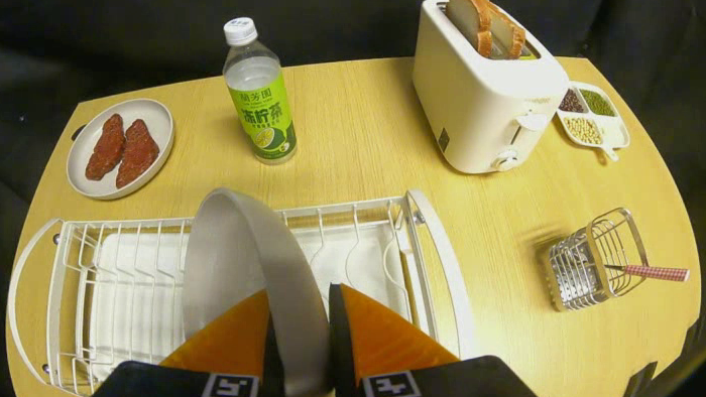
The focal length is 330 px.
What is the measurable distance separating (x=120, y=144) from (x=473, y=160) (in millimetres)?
501

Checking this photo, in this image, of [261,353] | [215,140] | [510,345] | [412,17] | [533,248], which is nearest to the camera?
[261,353]

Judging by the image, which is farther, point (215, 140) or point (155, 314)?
point (215, 140)

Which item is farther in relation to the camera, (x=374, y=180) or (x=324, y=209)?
(x=374, y=180)

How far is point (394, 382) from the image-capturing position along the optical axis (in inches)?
2.89

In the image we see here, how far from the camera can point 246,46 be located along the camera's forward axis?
0.27m

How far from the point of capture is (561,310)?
30.4 centimetres

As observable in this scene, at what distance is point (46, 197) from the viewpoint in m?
0.38

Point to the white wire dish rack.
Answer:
[111, 285]

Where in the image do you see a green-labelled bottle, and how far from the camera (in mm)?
(259,93), 302 mm

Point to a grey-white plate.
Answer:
(242, 255)

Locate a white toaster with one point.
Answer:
(484, 93)

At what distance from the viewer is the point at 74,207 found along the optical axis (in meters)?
0.38

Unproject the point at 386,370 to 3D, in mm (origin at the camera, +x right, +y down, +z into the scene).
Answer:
(11, 58, 84)

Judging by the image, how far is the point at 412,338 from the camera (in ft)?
0.34

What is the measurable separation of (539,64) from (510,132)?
93 mm

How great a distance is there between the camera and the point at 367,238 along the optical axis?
1.184 ft

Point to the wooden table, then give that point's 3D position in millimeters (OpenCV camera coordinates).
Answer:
[363,134], at (16, -102, 453)

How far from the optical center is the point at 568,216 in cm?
37.9

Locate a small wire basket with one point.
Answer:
(590, 260)

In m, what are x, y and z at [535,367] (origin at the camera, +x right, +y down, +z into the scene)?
(0.210, 0.225, 0.282)

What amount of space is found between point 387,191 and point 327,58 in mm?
353

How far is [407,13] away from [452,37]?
270 millimetres
